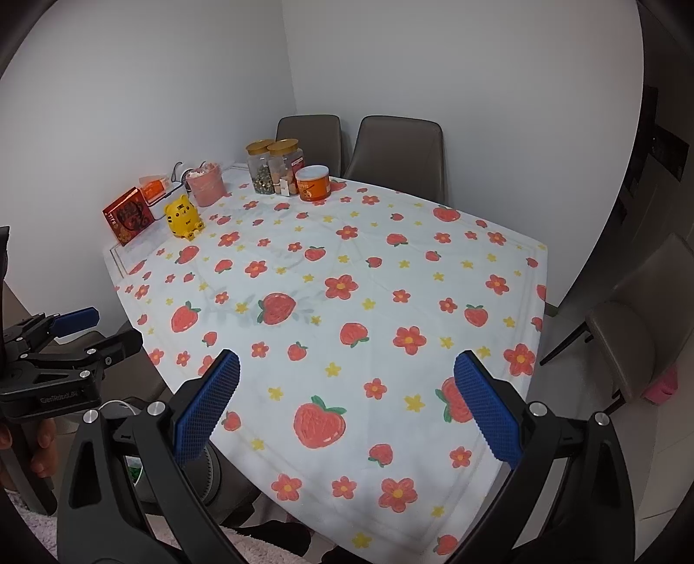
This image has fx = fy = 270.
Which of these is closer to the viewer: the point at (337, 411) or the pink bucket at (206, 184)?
the point at (337, 411)
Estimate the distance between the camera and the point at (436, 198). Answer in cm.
about 111.5 cm
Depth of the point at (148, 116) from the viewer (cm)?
about 71.4 cm
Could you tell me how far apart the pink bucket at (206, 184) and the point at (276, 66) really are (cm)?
about 88.4 cm
